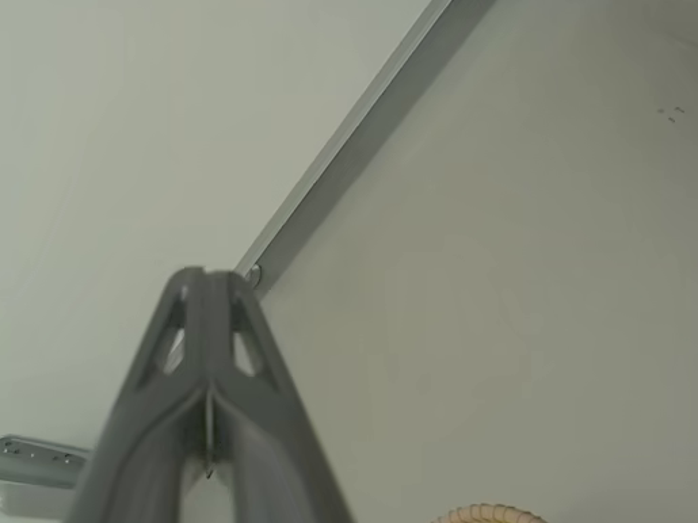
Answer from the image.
quick q: the spot at 454,439 under 300 millimeters from the cam? Reply YES or NO.

NO

Measure how much further back the spot at 61,358 is relative to the spot at 297,23. (in millimeters) Digits only.

167

At what distance from the camera does the spot at 7,254 appear, in millimeters? Digits only.

712

Pick the farther one: the spot at 252,263 or the spot at 473,141.

spot at 252,263

Is the spot at 311,266 less than 1000 millimeters out from the lens? Reply YES or NO.

YES

Determine the distance from the spot at 473,141 to the spot at 7,254. (in millimeters) Digits only.

528

